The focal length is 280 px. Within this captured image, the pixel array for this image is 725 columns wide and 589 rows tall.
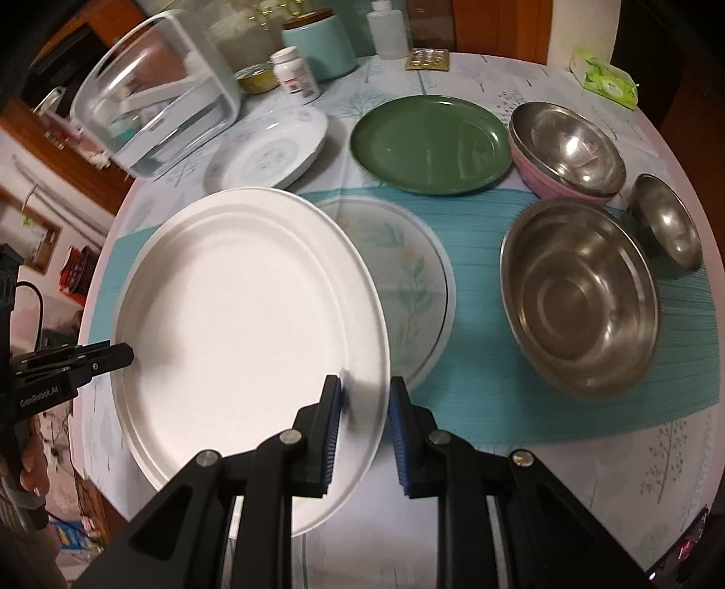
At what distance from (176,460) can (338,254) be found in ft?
0.608

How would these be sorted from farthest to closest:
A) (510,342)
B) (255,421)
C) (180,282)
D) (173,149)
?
(173,149) → (510,342) → (180,282) → (255,421)

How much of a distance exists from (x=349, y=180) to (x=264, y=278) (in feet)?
0.554

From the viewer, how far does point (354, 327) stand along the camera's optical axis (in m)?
0.130

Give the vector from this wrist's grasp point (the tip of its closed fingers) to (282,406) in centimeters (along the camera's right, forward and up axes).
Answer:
(-4.6, 1.3, -1.6)

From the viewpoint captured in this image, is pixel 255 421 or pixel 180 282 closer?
pixel 255 421

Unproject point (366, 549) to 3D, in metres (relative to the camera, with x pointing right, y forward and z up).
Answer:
(0.003, 0.165, -0.196)

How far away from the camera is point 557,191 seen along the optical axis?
168 mm

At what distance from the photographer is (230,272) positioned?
160mm

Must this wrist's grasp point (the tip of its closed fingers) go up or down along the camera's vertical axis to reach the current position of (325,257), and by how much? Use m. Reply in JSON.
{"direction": "up", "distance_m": 0.063}

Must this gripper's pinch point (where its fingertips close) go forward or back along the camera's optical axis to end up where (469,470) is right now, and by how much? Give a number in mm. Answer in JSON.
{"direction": "back", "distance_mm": 67}

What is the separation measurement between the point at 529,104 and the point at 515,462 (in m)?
0.292

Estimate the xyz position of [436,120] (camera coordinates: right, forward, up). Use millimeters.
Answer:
(87, 263, 226)

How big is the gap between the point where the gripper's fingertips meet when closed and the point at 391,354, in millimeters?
83

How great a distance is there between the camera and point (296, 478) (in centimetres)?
6.6

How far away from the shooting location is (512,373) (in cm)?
18.4

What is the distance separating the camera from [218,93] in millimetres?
296

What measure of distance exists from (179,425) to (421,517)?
0.193 meters

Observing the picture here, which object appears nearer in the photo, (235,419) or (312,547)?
(235,419)

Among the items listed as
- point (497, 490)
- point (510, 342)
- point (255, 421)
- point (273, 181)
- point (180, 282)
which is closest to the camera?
point (497, 490)

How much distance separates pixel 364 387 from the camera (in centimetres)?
12.4

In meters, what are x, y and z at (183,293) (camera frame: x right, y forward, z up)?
(-0.129, 0.169, 0.013)

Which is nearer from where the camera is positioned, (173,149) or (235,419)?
(235,419)

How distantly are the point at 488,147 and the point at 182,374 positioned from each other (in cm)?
34.9

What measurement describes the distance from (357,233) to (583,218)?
0.200 meters

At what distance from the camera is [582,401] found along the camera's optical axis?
0.533 feet

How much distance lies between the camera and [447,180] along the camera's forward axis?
24.0 centimetres
